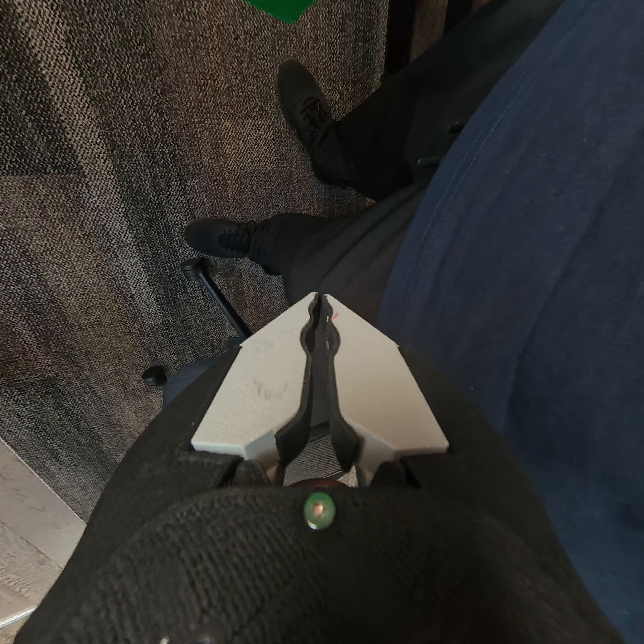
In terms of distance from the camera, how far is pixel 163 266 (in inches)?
29.98

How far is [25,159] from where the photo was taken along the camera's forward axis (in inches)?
22.20

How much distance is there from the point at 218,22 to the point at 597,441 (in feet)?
2.955

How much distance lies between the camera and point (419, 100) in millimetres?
305

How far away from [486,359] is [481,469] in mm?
62

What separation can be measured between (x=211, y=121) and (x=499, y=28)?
25.89 inches

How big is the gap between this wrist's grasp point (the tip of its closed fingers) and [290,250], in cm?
27.9

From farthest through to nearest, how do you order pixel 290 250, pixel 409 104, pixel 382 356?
1. pixel 290 250
2. pixel 409 104
3. pixel 382 356

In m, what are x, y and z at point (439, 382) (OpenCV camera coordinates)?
(0.035, 0.018, 0.082)

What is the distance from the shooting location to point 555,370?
0.092 meters

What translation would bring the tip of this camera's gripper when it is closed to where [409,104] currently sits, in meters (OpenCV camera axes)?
(0.105, -0.245, 0.170)

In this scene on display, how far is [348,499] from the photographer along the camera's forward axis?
5.1 cm

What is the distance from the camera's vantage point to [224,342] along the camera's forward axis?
95.2 cm

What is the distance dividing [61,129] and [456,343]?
0.856 meters

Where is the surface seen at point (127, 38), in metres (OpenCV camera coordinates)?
(-0.390, -0.570, 0.543)

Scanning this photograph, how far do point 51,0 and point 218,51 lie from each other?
0.282 m

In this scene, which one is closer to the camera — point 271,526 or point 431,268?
point 271,526

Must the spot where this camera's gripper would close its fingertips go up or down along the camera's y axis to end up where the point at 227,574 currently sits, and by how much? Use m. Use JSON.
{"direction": "down", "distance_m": 0.055}

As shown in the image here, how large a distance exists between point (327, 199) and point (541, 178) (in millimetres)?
835

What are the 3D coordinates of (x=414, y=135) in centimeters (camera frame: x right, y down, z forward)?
(10.9, -21.9, 31.8)

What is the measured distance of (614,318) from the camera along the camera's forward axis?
0.082 meters

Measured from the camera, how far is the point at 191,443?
0.065m

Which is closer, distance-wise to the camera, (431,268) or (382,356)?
(382,356)

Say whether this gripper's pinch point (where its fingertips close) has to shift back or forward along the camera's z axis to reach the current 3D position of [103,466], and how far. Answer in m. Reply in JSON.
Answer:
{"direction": "forward", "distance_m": 0.834}

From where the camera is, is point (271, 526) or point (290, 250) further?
point (290, 250)

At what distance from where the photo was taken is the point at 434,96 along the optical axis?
10.85 inches

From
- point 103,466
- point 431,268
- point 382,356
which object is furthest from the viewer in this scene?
point 103,466
